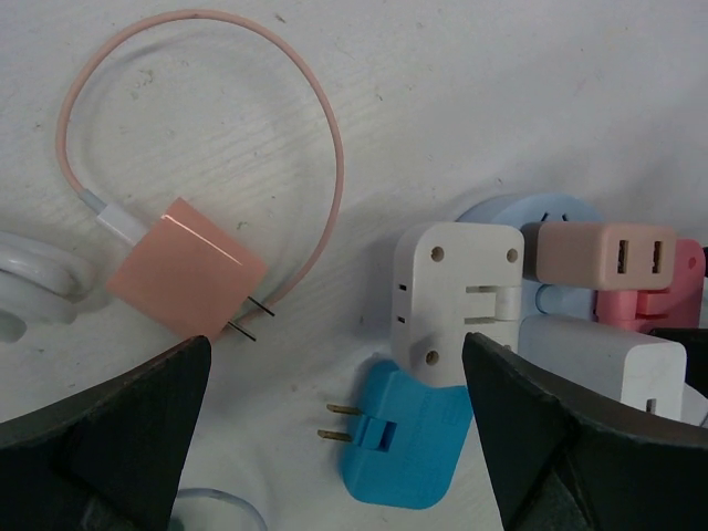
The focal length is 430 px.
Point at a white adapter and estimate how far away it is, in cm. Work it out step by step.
Position in the image: (458, 271)
Opposite edges: (452, 385), (460, 224)
Span in pixels = sqrt((460 - 452)^2 + (385 - 224)^2) = 161 px
Actual span ≈ 6.3 cm
Distance from the camera = focal length * actual span / span in pixels = 430 * 6.3 / 161 = 16.8 cm
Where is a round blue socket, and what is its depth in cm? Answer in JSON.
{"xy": [517, 210], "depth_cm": 19.7}
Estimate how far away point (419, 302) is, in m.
0.161
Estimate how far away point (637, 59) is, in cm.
24.8
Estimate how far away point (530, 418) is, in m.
0.093
